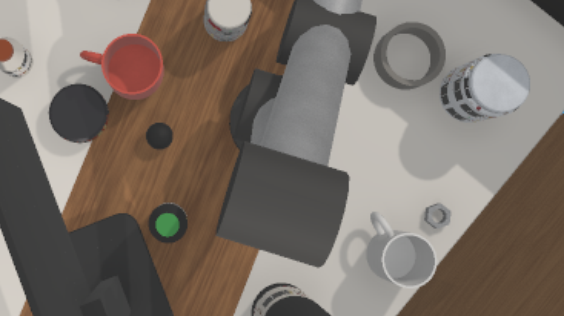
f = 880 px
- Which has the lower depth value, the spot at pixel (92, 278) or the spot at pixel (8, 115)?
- Closer: the spot at pixel (8, 115)
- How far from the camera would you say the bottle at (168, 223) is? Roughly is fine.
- The bottle at (168, 223) sits about 44 inches away.
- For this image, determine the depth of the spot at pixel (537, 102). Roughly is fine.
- 53 inches from the camera.
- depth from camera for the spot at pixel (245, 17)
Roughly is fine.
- The camera is 47 inches from the spot at pixel (245, 17).
